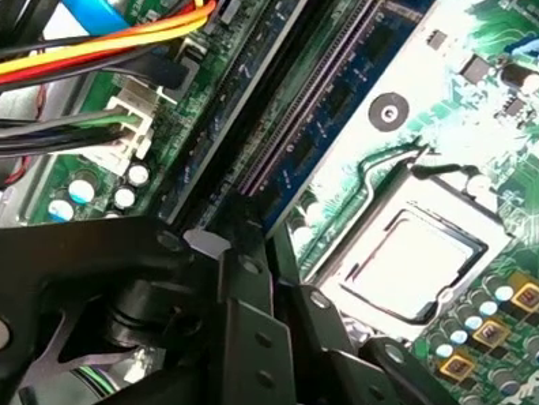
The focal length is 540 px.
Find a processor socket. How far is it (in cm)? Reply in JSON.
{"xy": [423, 237], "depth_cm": 17.8}
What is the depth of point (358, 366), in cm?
10.6
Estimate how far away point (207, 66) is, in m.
0.15
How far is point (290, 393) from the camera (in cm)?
8.7
